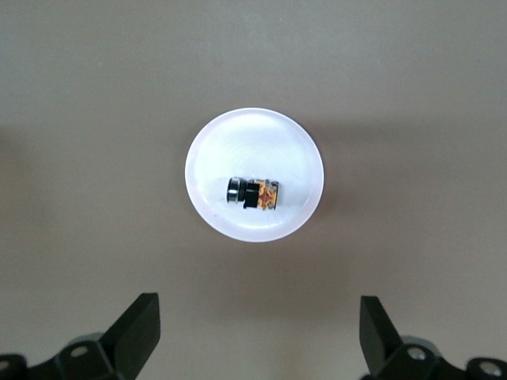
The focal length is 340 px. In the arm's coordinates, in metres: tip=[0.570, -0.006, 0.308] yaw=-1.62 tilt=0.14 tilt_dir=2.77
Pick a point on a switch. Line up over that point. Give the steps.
Switch: at (253, 193)
Going straight down, the gripper lands at: (285, 166)
Gap right in the image ≈ -0.042 m
Gap up in the image ≈ -0.031 m
Image right, in the arm's axes = (cos(yaw), sin(yaw)) = (cos(-1.62), sin(-1.62)) = (-0.049, -0.999)
Image up, in the arm's axes = (-sin(yaw), cos(yaw)) = (0.999, -0.049)
Move = gap right × image right + gap up × image up = -0.042 × (-0.049, -0.999) + (-0.031) × (0.999, -0.049) = (-0.029, 0.043) m
Target = tip + move = (0.570, -0.006) + (-0.029, 0.043) = (0.541, 0.037) m
Length of the move = √((-0.029)² + 0.043²) = 0.052 m
Lined up before the move (within 0.02 m)? 0.052 ≥ 0.02, so no
